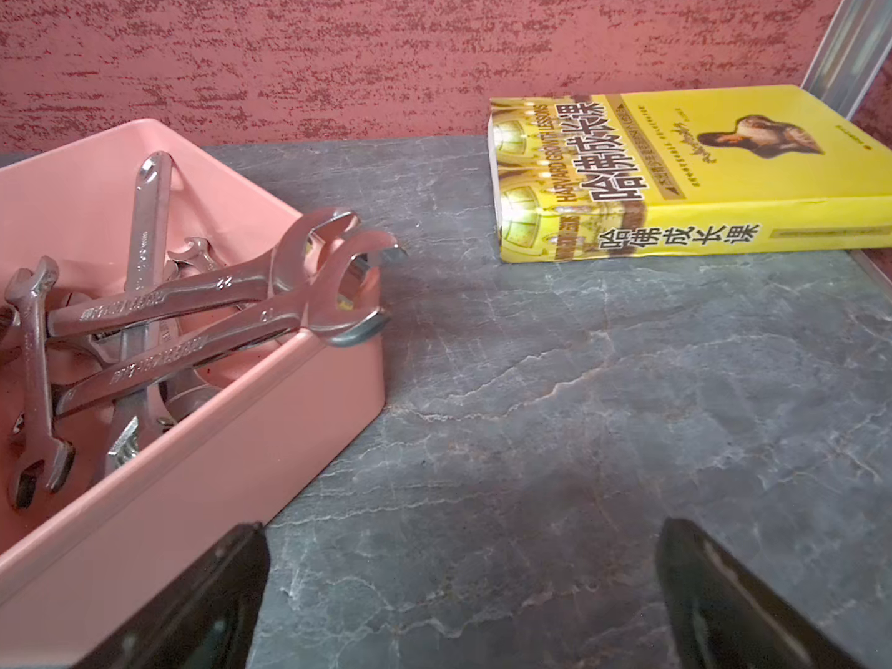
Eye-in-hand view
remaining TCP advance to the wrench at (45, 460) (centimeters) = 7
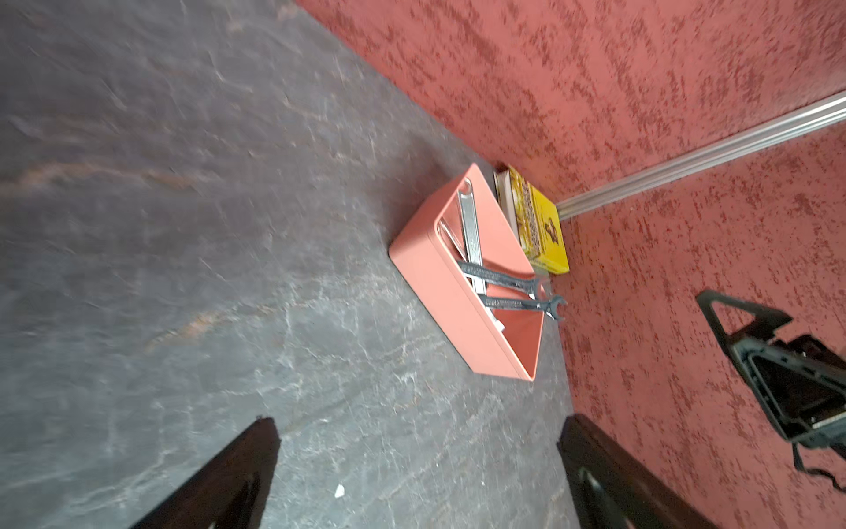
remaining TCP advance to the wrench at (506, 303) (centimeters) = 29
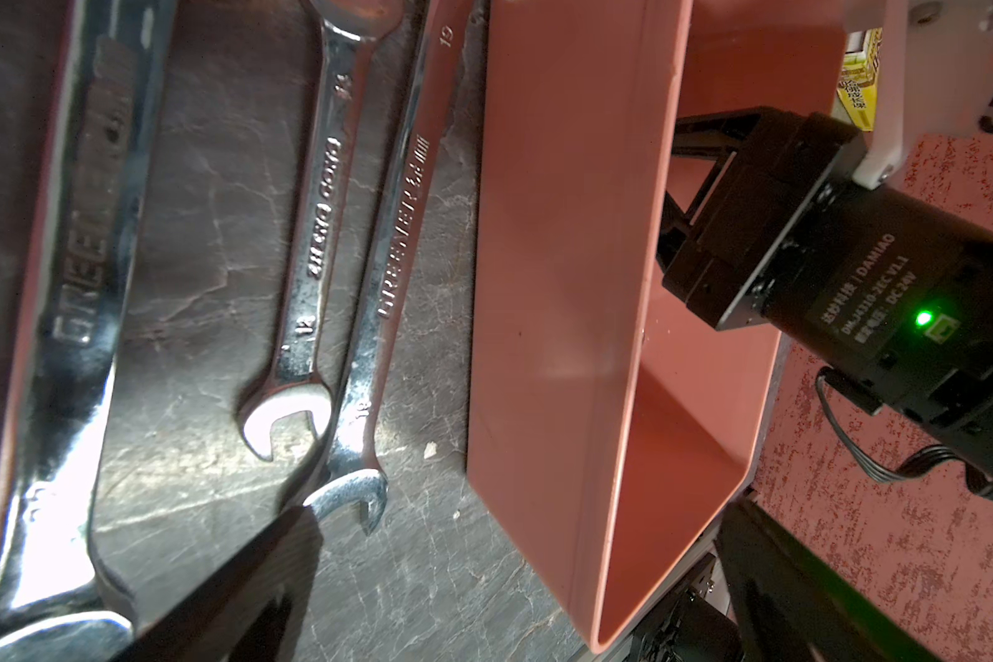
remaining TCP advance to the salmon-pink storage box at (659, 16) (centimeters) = 6
